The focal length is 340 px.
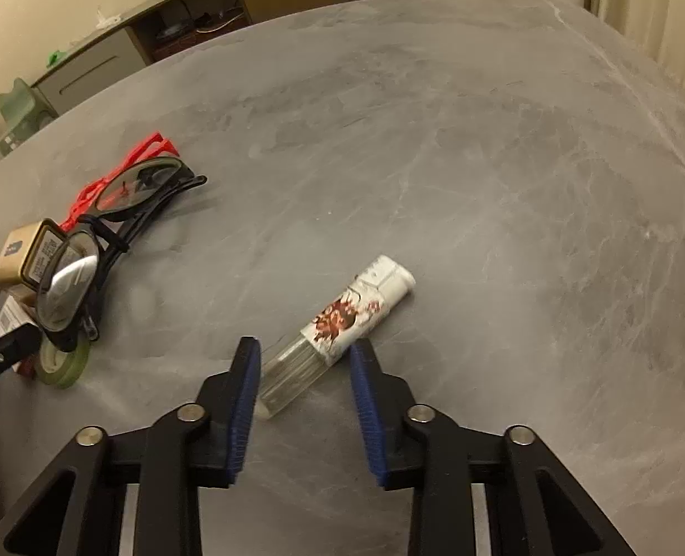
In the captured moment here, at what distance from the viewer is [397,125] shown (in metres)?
0.192

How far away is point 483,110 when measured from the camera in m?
0.188

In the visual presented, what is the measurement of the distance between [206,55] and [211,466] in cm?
41.9

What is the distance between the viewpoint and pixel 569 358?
115mm

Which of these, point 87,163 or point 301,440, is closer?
point 301,440

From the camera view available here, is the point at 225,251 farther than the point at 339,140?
No

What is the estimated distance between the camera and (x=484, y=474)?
0.224ft

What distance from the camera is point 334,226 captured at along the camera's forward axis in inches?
6.44

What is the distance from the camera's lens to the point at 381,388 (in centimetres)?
9.1

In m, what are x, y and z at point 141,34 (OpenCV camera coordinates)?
(-0.827, -1.042, 0.994)

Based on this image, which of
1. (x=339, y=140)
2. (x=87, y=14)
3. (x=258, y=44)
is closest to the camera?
(x=339, y=140)

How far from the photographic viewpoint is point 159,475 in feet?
0.171

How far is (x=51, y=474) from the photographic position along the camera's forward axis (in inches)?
1.71

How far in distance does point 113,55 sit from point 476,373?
1653mm

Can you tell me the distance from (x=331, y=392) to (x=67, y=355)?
147 millimetres

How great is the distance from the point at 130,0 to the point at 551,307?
1.920m

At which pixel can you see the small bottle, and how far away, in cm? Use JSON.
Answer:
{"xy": [340, 325], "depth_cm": 12.7}

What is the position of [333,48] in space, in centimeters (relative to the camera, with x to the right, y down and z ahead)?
(-0.2, -20.7, 26.0)
